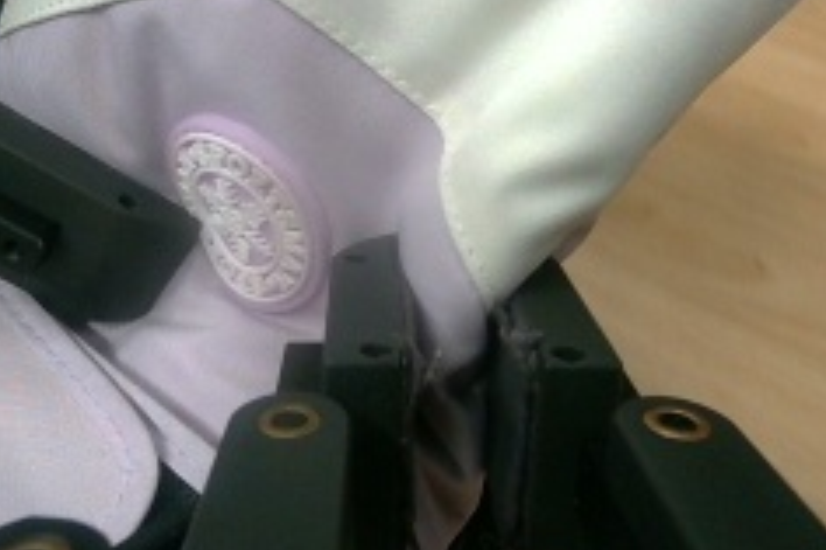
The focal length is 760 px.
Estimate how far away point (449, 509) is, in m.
0.10
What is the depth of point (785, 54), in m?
0.31
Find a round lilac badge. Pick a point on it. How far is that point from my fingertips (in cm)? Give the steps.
Where the fingertips would meet: pixel (422, 313), depth: about 11.2 cm
Round lilac badge: pixel (243, 218), depth: about 10.3 cm
Forward = object depth - fingertip depth = 10.3 - 11.2 = -0.9 cm
Right of the fingertips: about -2.5 cm
Down from the fingertips: about -1.3 cm
Straight-line distance = sqrt(forward^2 + right^2 + down^2) = sqrt((-0.9)^2 + (-2.5)^2 + (-1.3)^2) = 3.0 cm
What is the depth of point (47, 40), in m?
0.10
